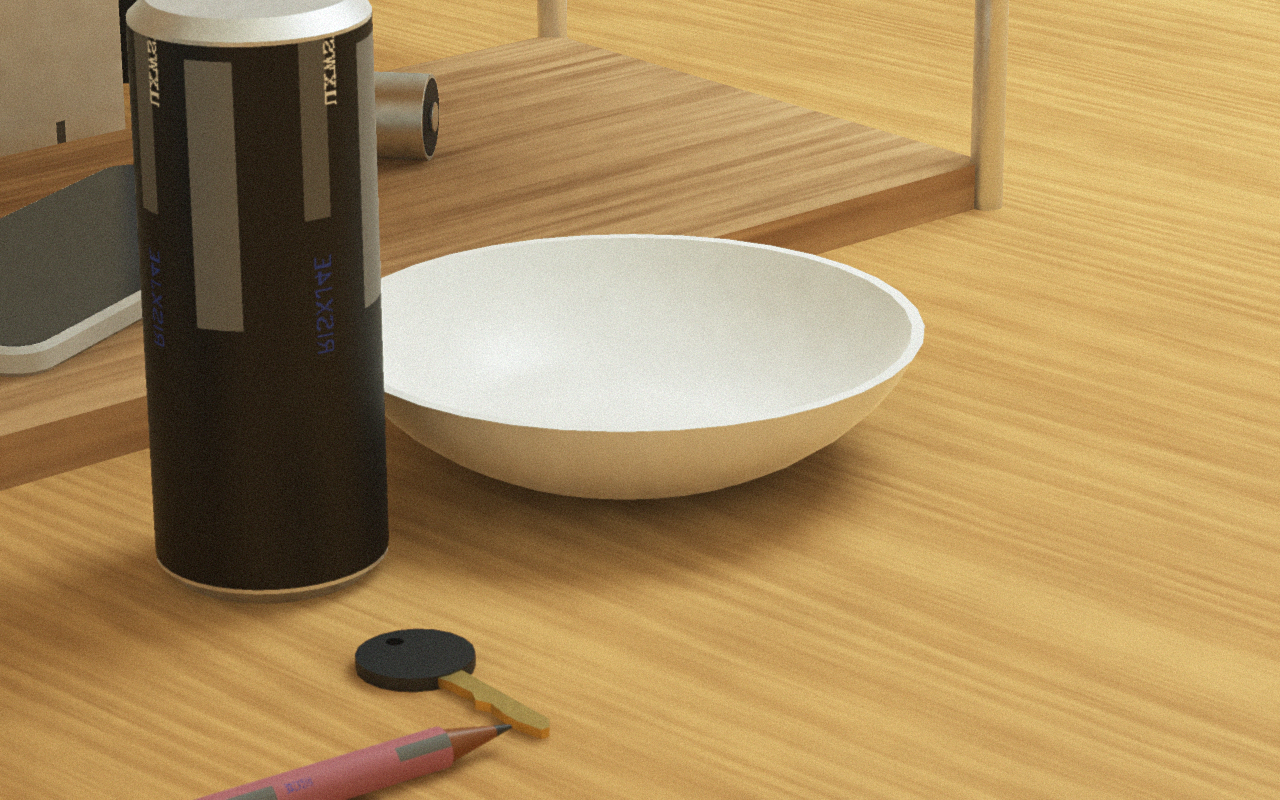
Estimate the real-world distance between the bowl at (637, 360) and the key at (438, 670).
I'd say 7 inches.

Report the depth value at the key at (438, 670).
30 inches, roughly.

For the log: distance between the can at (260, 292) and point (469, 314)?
Roughly 6 inches.

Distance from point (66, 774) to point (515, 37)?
The distance is about 23 inches.

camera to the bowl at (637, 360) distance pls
That's 36 inches.

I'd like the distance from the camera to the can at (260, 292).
I'd estimate 30 inches.

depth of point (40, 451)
Point (40, 451) sits about 34 inches away.

